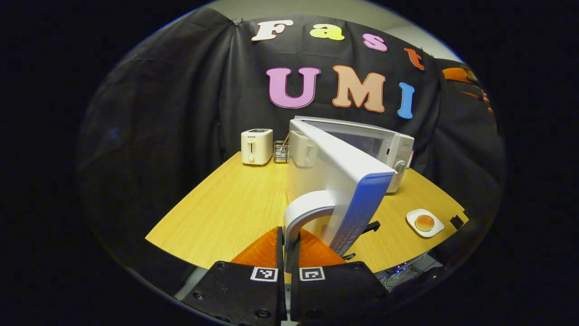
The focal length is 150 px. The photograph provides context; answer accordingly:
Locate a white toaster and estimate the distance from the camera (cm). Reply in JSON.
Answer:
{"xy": [257, 145], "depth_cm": 58.3}

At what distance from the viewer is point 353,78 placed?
598 millimetres

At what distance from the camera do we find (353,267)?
62 millimetres

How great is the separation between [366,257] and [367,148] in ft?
1.169

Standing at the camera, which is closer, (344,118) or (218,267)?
(218,267)

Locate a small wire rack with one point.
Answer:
[281,151]

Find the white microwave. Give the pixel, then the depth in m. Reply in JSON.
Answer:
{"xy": [398, 151], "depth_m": 0.350}

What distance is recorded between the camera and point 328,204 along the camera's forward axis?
106 mm

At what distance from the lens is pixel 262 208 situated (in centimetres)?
36.8

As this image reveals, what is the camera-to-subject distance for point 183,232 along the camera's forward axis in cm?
23.4

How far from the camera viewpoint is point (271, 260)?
82 millimetres

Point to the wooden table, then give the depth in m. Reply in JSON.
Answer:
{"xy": [235, 204], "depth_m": 0.369}

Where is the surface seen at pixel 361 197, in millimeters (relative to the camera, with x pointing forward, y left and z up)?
(84, -48, -23)

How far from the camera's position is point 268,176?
1.790 feet

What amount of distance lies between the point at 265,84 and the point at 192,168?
65.3cm

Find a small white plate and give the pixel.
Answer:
(414, 218)

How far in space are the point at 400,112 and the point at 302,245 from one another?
38.36 inches

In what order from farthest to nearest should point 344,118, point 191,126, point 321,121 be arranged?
point 344,118 > point 191,126 > point 321,121

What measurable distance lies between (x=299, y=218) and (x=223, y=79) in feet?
3.066

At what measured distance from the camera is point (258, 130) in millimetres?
656

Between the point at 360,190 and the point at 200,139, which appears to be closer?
the point at 360,190

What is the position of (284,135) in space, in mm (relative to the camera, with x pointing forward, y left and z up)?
(814, 23, 204)
